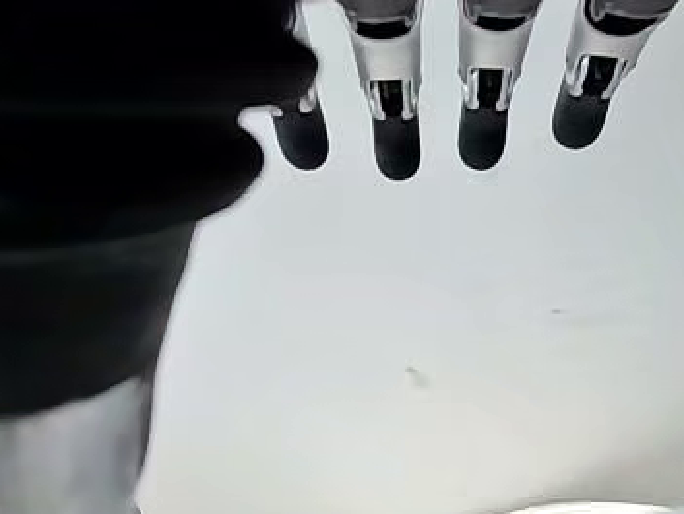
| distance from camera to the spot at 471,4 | 12.8 centimetres |
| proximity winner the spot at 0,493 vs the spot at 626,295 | the spot at 0,493 |
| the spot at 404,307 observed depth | 52.8 centimetres |
